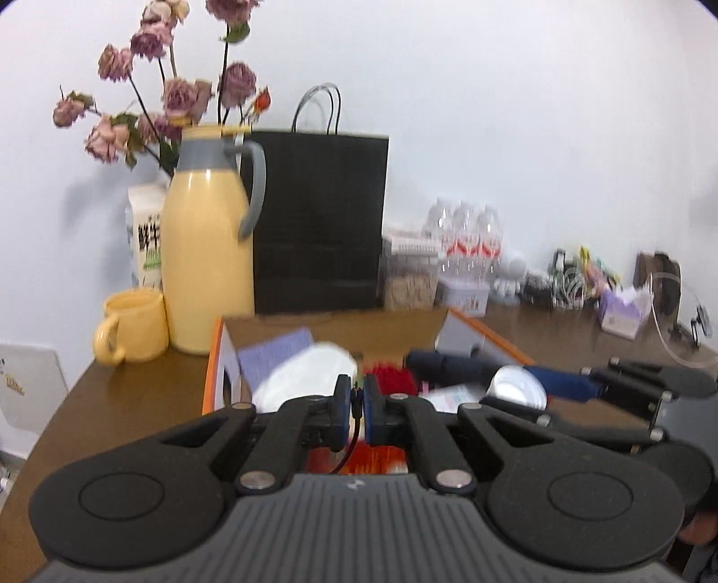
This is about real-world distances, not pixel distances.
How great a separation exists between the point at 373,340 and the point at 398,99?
505mm

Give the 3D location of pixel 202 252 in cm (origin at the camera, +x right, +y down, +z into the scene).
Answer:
(-19.8, -6.0, 39.5)

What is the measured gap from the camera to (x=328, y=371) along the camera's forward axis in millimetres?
296

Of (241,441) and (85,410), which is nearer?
(241,441)

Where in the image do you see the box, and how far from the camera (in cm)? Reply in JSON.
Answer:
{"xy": [215, 381], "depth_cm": 27.0}

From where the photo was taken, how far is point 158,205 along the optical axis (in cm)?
44.5

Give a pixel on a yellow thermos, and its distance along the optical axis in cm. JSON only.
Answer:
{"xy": [207, 265], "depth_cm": 40.2}

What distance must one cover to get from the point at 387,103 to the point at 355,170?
21.3cm

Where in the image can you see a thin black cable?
[356, 410]

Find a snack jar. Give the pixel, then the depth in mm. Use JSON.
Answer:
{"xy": [411, 282], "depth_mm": 616}

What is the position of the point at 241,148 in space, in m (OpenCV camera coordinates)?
(-0.146, -0.191, 0.375)

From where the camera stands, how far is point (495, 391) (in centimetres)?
19.5

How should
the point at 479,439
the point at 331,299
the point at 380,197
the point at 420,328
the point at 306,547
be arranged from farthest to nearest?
the point at 331,299 → the point at 380,197 → the point at 420,328 → the point at 479,439 → the point at 306,547

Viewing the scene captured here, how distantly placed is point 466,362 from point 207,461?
0.305m

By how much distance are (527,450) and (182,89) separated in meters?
0.511

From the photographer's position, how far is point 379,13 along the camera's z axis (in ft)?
1.734

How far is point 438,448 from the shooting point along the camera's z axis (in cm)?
7.1

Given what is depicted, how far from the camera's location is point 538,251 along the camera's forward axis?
815 mm

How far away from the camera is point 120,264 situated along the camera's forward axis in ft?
1.957

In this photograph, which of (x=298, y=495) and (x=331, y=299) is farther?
(x=331, y=299)

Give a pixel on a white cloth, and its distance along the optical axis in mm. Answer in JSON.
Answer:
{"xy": [305, 374], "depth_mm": 294}

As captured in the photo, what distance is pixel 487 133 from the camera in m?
0.676
